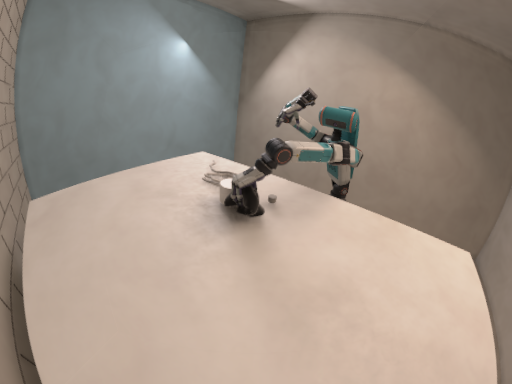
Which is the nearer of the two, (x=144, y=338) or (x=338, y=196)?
(x=144, y=338)

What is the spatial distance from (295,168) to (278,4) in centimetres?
238.0

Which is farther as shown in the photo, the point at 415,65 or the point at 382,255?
the point at 415,65

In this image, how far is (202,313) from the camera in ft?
1.272

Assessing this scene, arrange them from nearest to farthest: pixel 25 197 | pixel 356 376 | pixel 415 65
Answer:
pixel 356 376 < pixel 25 197 < pixel 415 65

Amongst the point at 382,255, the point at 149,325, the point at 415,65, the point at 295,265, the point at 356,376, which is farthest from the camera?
the point at 415,65

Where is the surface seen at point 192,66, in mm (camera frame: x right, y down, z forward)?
(-836, -1653, 2257)

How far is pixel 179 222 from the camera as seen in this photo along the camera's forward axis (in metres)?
0.689

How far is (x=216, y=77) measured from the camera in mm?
2640

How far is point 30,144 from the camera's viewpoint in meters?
1.037

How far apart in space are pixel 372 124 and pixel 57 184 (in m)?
3.589

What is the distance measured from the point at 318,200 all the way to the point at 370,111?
182.4 centimetres

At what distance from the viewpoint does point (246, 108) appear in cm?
313.3

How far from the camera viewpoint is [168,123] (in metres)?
2.338

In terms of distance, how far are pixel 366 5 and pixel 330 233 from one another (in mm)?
2553

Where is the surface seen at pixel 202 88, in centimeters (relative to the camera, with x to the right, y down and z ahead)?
(-74.5, -144.1, 253.5)

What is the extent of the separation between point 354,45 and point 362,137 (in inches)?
46.95

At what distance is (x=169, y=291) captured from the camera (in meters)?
0.425

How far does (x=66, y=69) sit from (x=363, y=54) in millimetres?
3229

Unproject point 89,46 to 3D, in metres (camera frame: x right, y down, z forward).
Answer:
(-1.637, -1.431, 1.161)

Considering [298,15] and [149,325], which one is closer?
[149,325]

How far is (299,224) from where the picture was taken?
2.496 feet

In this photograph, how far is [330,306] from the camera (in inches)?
16.89
